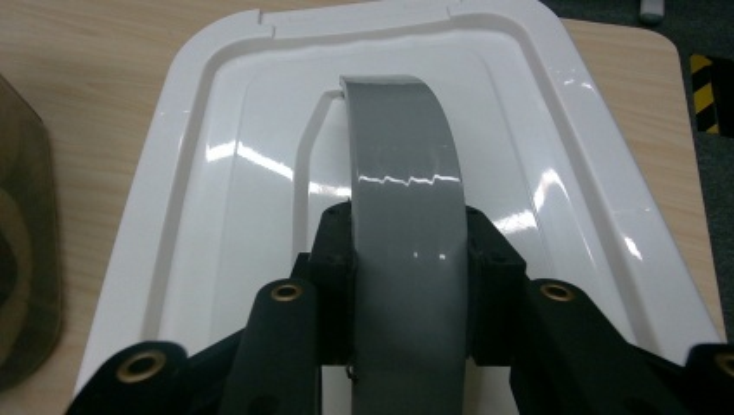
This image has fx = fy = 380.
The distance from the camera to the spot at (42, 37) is 31.9 centimetres.
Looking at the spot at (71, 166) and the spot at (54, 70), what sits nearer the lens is the spot at (71, 166).
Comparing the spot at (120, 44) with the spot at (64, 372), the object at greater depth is the spot at (120, 44).
